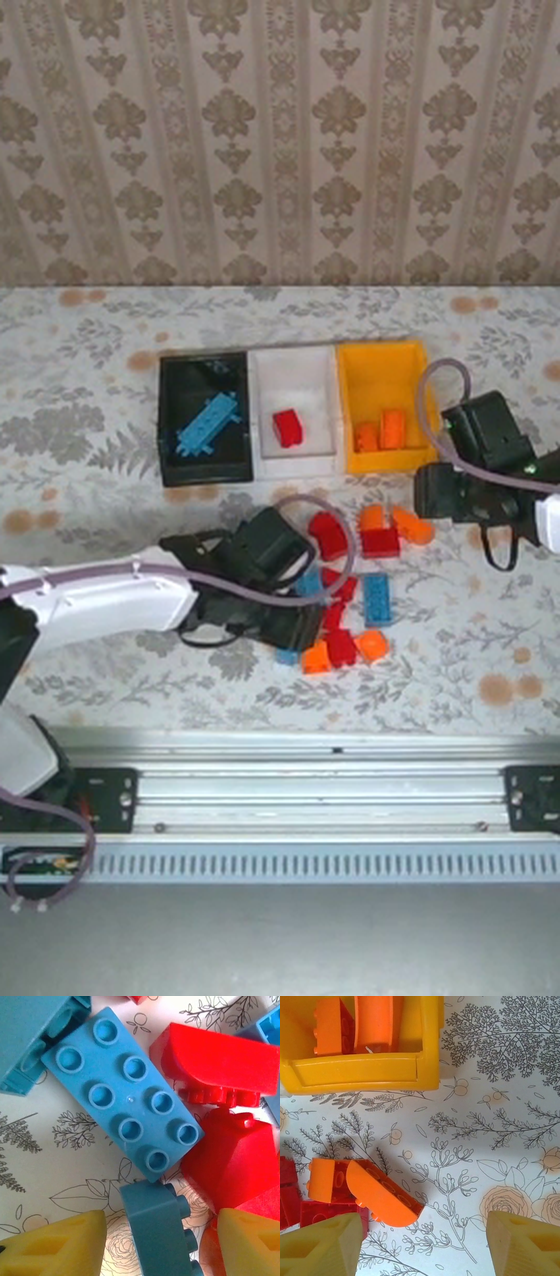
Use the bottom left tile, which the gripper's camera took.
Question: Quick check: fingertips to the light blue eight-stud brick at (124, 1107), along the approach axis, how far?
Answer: For the fingertips to be even with the light blue eight-stud brick at (124, 1107), the arm must advance 13 millimetres.

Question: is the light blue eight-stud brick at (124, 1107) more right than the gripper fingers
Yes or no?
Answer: no

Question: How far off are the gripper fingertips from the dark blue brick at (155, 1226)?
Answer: The distance separating the dark blue brick at (155, 1226) from the fingertips is 17 millimetres.

